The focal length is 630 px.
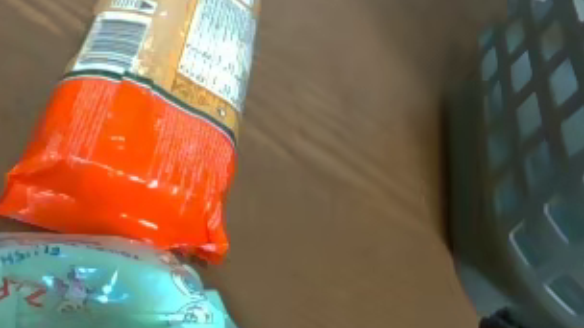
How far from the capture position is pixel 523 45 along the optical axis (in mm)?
359

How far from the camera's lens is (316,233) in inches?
12.30

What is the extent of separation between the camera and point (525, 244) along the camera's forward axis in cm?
29.7

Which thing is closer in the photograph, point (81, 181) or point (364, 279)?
point (81, 181)

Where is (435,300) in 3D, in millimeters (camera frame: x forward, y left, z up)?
(328, -67, -66)

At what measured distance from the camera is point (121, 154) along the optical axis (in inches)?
9.28

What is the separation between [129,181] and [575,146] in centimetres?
18.4

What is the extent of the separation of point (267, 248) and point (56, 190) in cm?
10.3

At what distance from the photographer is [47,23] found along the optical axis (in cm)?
29.7

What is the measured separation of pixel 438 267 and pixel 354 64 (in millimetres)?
143

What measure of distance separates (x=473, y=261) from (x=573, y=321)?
0.175 feet

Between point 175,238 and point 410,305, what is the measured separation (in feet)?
0.43

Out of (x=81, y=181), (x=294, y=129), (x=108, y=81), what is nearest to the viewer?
(x=81, y=181)

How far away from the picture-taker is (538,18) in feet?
1.17

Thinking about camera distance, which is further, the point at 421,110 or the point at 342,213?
the point at 421,110

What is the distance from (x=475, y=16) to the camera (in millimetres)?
555

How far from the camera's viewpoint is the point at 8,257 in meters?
0.17

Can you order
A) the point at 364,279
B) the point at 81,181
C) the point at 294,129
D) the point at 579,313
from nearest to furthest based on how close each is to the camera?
the point at 81,181
the point at 579,313
the point at 364,279
the point at 294,129

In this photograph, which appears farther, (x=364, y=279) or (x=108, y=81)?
(x=364, y=279)

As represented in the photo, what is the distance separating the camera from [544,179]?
293 mm

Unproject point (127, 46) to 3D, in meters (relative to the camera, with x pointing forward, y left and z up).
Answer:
(0.272, 0.074, 0.053)

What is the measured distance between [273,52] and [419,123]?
0.10 meters

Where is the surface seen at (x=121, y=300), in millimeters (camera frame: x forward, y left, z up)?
(183, 51, -41)
